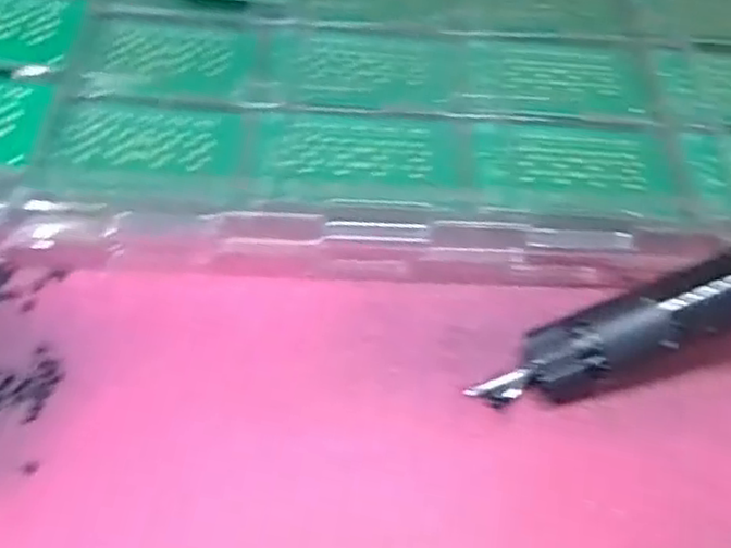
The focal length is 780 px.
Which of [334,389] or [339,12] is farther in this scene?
[339,12]

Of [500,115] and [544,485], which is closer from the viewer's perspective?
[544,485]

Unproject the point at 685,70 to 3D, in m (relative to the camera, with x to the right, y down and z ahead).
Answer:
(0.195, -0.125, 0.453)

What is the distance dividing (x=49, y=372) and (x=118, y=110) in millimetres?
138

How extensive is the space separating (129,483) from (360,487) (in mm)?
97

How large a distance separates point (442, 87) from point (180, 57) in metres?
0.153

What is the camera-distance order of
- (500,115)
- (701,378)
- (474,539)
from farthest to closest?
(500,115), (701,378), (474,539)

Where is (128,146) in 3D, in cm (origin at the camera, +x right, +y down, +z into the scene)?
(-12.5, -6.9, 40.7)

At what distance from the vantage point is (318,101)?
0.431 metres

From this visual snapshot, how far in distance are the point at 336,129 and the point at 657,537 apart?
0.246 meters

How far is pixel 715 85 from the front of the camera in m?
0.449

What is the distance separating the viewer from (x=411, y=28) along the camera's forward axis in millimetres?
468

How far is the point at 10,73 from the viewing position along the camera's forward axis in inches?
16.16

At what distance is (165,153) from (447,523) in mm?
225

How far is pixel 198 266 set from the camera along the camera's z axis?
0.386m

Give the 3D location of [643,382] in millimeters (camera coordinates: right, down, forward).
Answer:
(133, 49, 384)

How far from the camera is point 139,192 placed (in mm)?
396

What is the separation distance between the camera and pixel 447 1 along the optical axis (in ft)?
1.571

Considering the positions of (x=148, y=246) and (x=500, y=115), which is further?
(x=500, y=115)

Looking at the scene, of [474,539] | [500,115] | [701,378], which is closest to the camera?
[474,539]

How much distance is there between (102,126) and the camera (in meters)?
0.408

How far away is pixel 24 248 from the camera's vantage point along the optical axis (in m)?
0.393

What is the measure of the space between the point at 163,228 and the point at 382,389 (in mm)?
133
